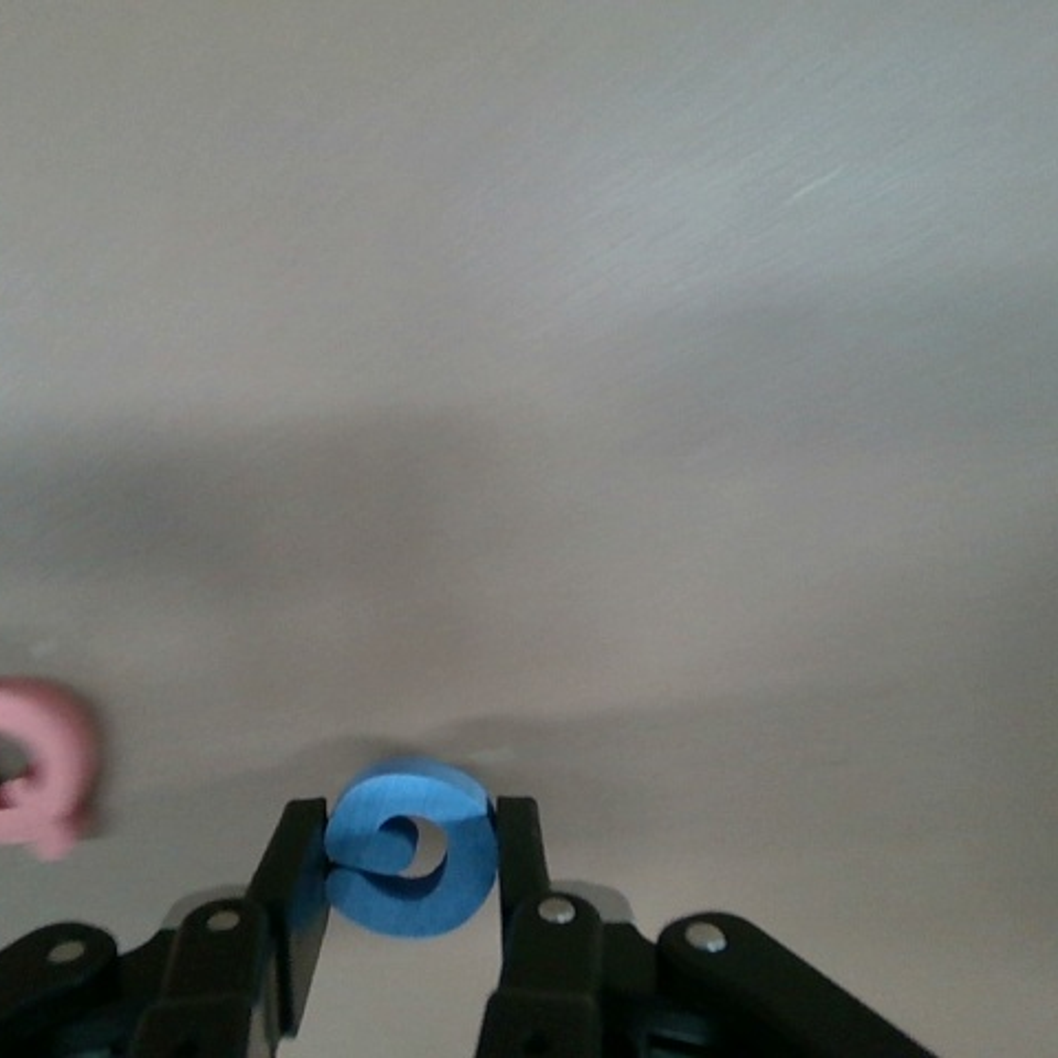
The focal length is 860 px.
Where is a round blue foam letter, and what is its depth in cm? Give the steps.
Pixel: (411, 847)
Endpoints: (412, 757), (412, 937)
Size in pixels = 937 − 757 = 180 px
Actual size ≈ 3.2 cm
Depth = focal length × actual size ÷ size in pixels = 860 × 3.2 ÷ 180 = 15.3 cm
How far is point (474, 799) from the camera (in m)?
0.149
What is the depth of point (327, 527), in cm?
16.7
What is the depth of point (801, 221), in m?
0.159
